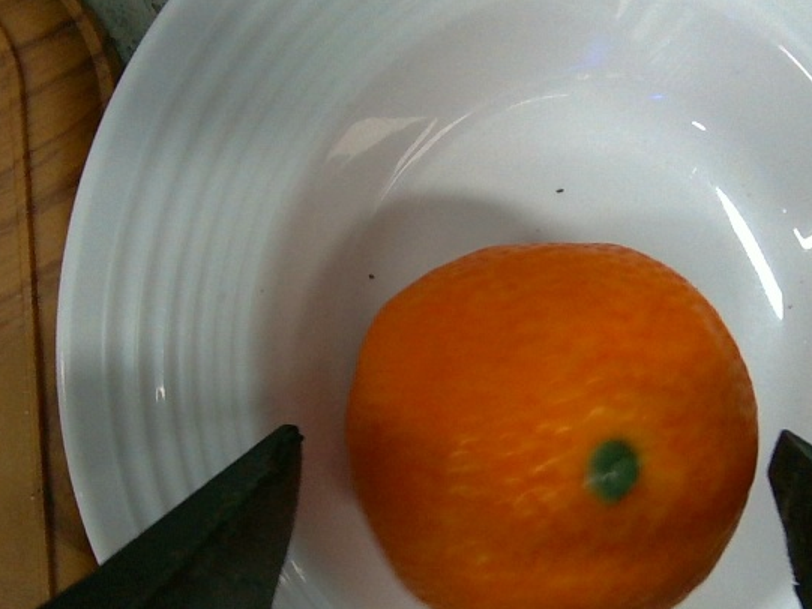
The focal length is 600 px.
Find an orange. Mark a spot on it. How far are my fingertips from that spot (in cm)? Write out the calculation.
Where the fingertips would meet: at (536, 450), depth ≈ 10.2 cm
Orange: at (551, 419), depth ≈ 8.2 cm
Ahead = object depth − fingertip depth = 8.2 − 10.2 = -2.0 cm
Right of the fingertips ≈ 0.0 cm
Down from the fingertips ≈ -0.8 cm
Straight-line distance = √(ahead² + right² + down²) = √((-2.0)² + 0.0² + (-0.8)²) = 2.2 cm
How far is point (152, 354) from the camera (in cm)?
9.7
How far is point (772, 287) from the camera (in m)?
0.16
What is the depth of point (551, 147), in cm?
13.8
